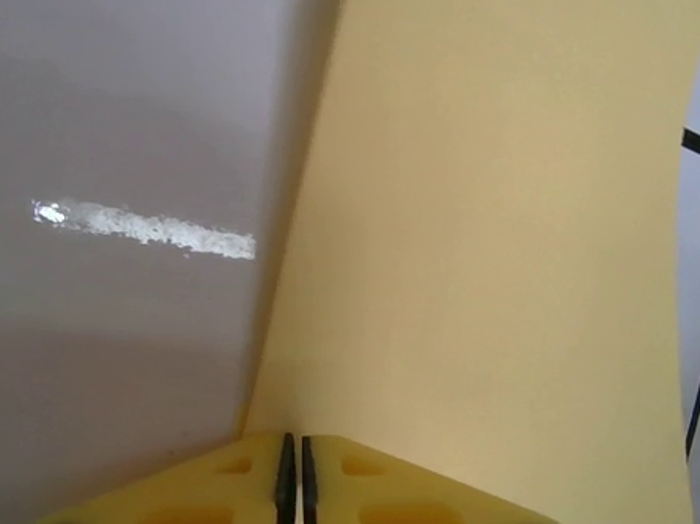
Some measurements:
Let me know the depth of the sheet at <511, 202>.

11.6 centimetres

please estimate depth for the spot at pixel <99, 448>

7.9 centimetres

Can you tell how far the spot at pixel <75, 227> is from the camera?

7.2 centimetres

Would the spot at pixel <680, 133> be farther from the viewpoint than the spot at pixel <121, 108>? (yes/no)

yes

Out of the spot at pixel <553, 341> and the spot at pixel <138, 368>, which one is the farther away?

the spot at pixel <553, 341>

